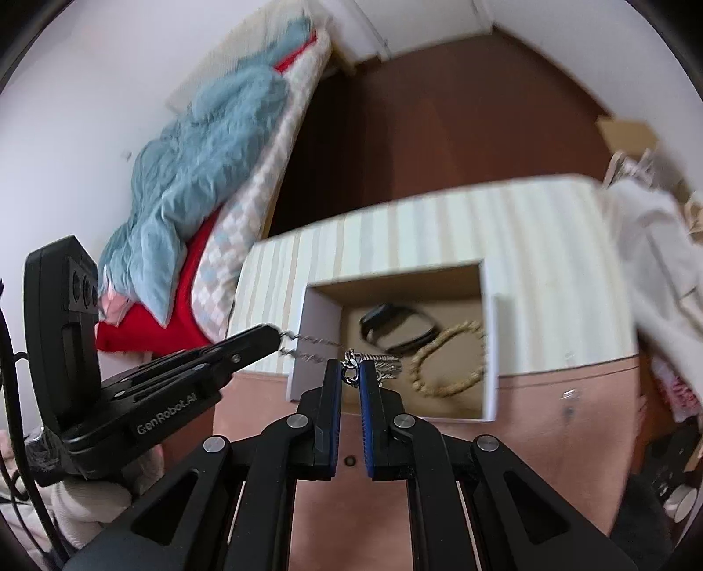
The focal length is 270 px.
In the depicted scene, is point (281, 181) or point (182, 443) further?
point (182, 443)

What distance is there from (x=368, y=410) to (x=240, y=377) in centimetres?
36.5

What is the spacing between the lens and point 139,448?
6.8 centimetres

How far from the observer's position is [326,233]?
393 mm

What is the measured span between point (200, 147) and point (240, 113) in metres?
0.335

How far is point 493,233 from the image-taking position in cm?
26.1

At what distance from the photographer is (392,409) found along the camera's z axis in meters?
0.087

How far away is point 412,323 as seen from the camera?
10.93 inches

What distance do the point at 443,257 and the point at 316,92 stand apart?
7.338ft

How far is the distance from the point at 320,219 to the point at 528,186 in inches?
36.53

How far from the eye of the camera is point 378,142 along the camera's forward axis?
3.596 ft

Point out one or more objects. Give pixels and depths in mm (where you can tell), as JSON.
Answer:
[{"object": "open cardboard box", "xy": [490, 351], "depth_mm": 165}, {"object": "small dark ring", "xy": [350, 460]}, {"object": "wooden bead bracelet", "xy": [448, 364]}, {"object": "black watch", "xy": [395, 327], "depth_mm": 287}, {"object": "thin silver chain", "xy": [312, 347]}]

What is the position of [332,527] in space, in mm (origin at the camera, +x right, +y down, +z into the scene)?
(-20, 270, 235)

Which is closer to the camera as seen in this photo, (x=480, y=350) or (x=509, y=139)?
(x=480, y=350)

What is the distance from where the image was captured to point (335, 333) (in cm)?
31.4

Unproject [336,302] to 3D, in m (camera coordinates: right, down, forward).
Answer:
(-0.015, 0.005, 0.314)

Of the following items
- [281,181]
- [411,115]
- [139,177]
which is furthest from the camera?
[139,177]

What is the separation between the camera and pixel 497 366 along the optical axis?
219 millimetres
